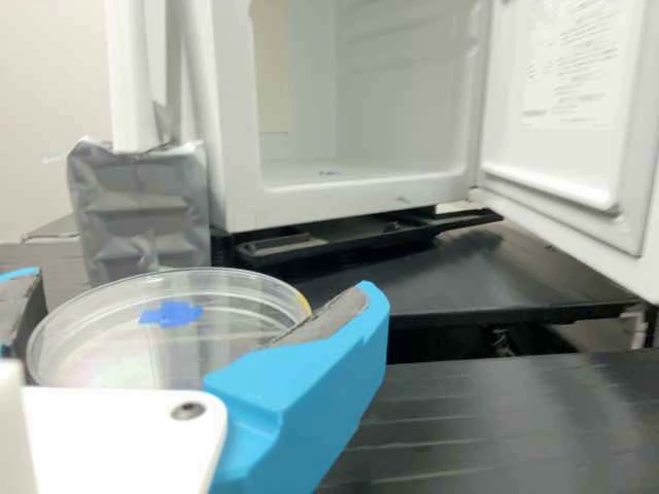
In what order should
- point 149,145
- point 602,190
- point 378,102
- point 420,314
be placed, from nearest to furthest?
point 602,190 < point 420,314 < point 149,145 < point 378,102

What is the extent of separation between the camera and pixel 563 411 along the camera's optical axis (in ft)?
0.676

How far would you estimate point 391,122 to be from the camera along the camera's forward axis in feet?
2.098

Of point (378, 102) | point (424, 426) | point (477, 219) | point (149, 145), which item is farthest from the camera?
point (378, 102)

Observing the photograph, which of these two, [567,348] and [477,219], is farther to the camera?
[477,219]

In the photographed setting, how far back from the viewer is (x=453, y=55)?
532 millimetres

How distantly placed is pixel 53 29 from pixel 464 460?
0.983 meters

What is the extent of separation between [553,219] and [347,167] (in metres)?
0.302

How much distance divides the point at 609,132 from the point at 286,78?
51.8 cm

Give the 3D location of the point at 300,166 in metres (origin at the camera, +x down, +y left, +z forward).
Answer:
(-0.110, 0.046, 0.609)

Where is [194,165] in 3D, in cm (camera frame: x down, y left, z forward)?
(-6.2, 10.7, 34.5)

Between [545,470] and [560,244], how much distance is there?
0.639ft

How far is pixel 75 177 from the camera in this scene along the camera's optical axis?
1.059 ft

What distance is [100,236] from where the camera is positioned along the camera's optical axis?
0.338 metres

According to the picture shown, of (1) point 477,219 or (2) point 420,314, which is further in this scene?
(1) point 477,219

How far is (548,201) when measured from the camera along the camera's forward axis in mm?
342

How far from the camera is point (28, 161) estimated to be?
0.881 meters

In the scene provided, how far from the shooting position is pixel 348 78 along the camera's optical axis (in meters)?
0.707

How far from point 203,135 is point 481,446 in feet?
1.047

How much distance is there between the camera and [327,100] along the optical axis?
73.0 centimetres

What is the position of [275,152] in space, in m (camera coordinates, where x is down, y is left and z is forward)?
(-0.148, 0.092, 0.706)

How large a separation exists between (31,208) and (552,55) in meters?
0.951
